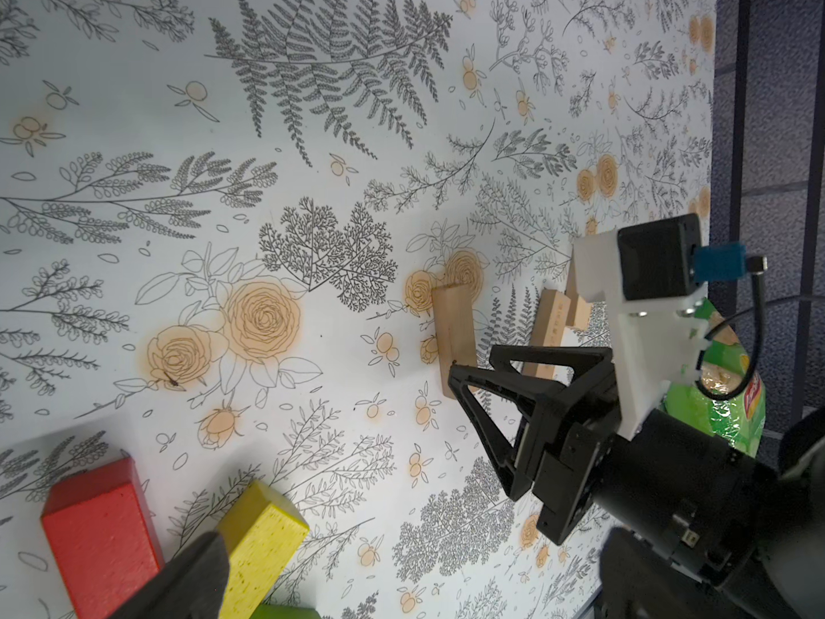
**Question:** left or right to line up w/ the tan block at <452, 333>?
**Answer:** right

**Question:** How far ahead of your fingertips is the red block at <101, 542>, counting only the way the gripper faces, in inches? Number only.
**Answer:** 1.4

**Question:** Is the target, the red block at <101, 542>, left or right of where the fingers are?
**Answer:** left

**Question:** How far forward, along the gripper's axis, is the tan block at <452, 333> from the tips of the jaws, in inches? Number only.
**Answer:** 6.9

